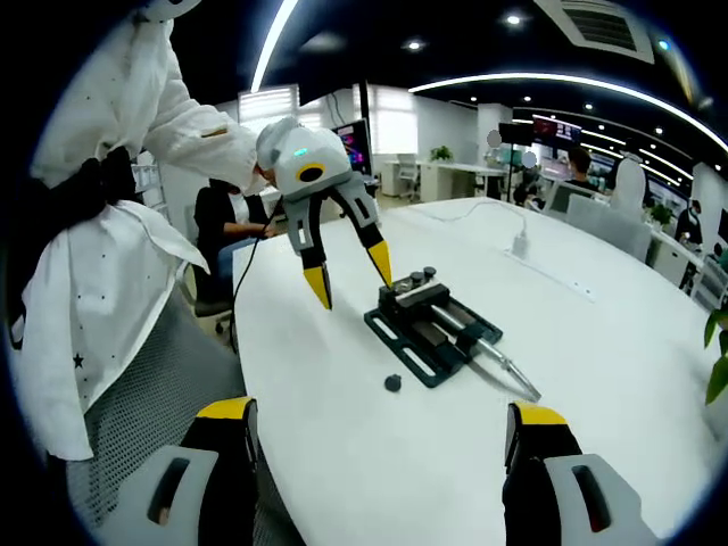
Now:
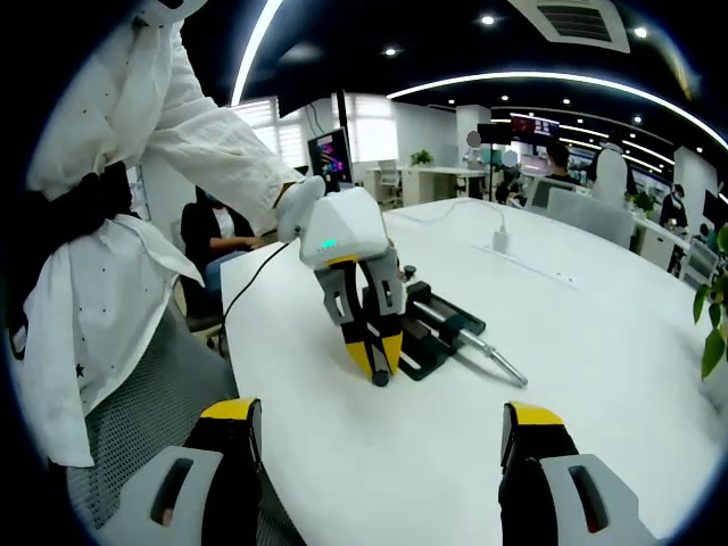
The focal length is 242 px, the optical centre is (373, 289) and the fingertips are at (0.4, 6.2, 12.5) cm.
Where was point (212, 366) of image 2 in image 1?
[217, 357]
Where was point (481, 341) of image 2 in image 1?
[499, 352]
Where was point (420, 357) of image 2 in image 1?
[435, 364]
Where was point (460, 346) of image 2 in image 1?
[476, 354]
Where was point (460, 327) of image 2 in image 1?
[478, 335]
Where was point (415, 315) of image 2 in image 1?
[432, 319]
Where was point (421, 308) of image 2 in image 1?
[439, 313]
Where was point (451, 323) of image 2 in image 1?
[469, 331]
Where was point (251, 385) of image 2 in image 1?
[257, 377]
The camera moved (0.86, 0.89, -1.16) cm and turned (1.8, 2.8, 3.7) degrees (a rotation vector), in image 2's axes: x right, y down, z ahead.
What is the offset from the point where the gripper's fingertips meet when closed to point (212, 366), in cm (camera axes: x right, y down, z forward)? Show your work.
In image 1: (217, 357)
Lens distortion: too large to triangulate
Estimated depth ≈ 25.6 cm
Right of the camera ≈ -21.4 cm
Down from the camera ≈ 10.2 cm
Offset = (right, down, depth) − fingertips = (-21.4, 10.2, 25.6) − (0.4, 6.2, 12.5) = (-21.8, 4.0, 13.1) cm
Between the fingers? no
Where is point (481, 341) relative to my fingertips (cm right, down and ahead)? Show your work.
In image 1: (499, 352)
Lens distortion: too large to triangulate
Estimated depth ≈ 24.5 cm
Right of the camera ≈ 11.9 cm
Down from the camera ≈ 5.8 cm
Offset = (right, down, depth) − fingertips = (11.9, 5.8, 24.5) − (0.4, 6.2, 12.5) = (11.5, -0.4, 12.0) cm
Between the fingers? no
